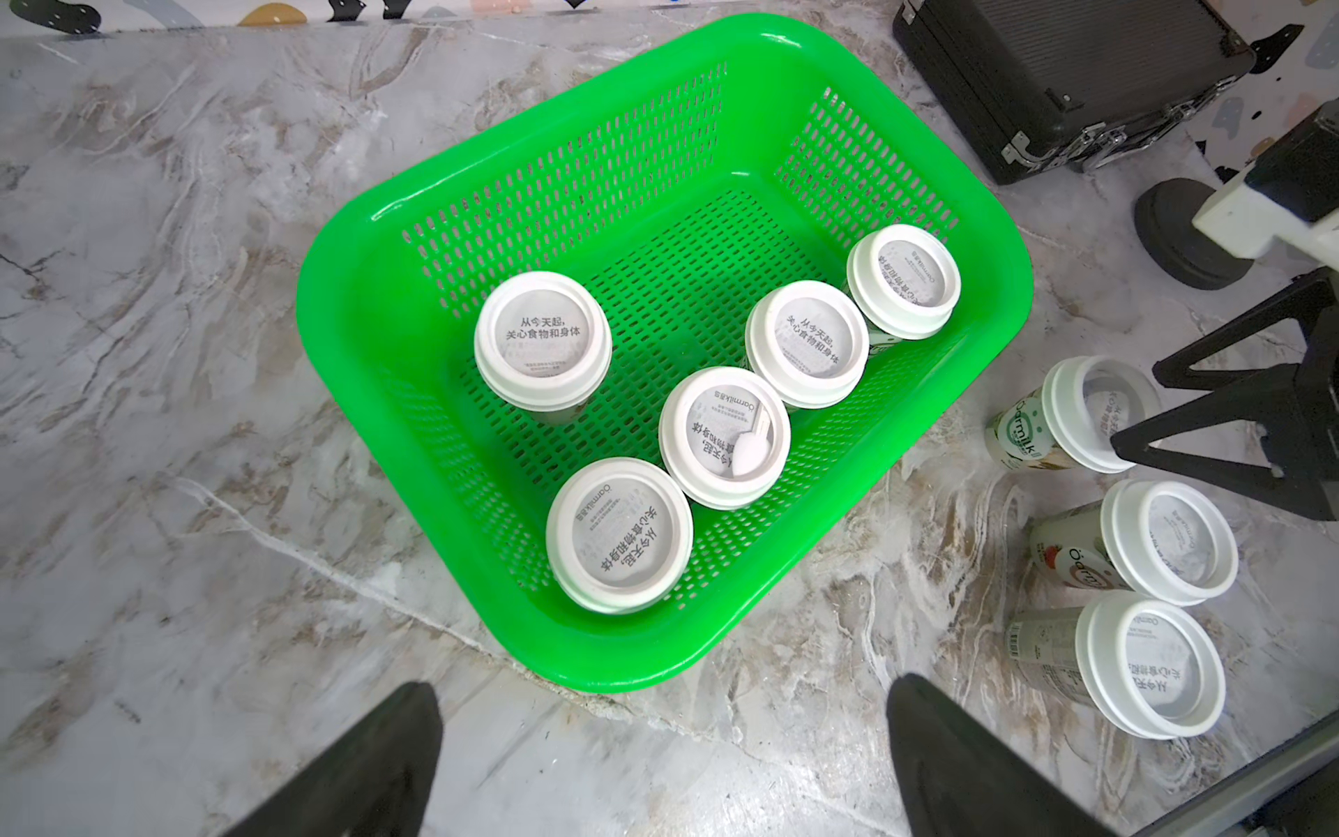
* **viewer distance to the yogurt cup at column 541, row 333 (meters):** 0.25
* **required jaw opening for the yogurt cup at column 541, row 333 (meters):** 0.07
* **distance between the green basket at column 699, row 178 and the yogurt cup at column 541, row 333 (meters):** 0.22
